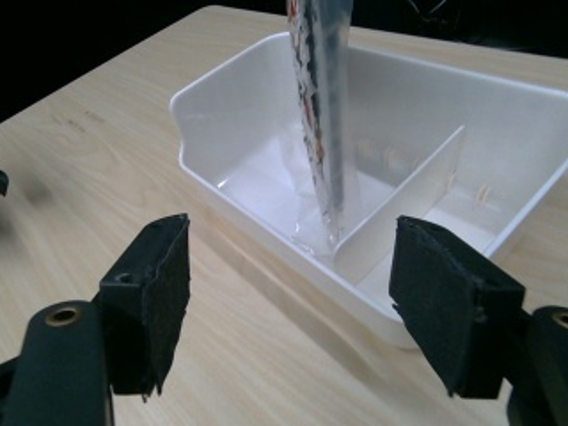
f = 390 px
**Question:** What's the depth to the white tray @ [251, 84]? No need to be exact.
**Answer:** 32 cm

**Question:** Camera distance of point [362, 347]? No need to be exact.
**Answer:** 23 cm

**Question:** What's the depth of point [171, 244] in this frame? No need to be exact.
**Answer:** 8 cm

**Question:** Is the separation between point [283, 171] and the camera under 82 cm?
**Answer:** yes

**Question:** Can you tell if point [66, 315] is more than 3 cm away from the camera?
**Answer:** yes

